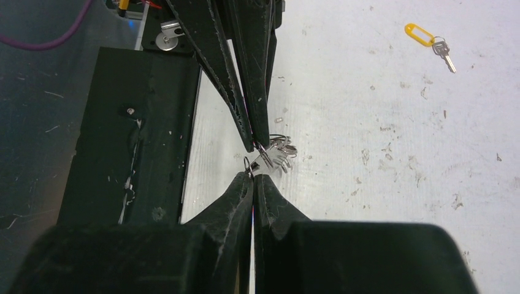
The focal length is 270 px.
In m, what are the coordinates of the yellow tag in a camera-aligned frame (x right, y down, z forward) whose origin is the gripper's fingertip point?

(0.246, -0.194, 0.256)

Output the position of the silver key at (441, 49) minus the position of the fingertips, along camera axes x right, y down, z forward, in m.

(0.283, -0.167, 0.253)

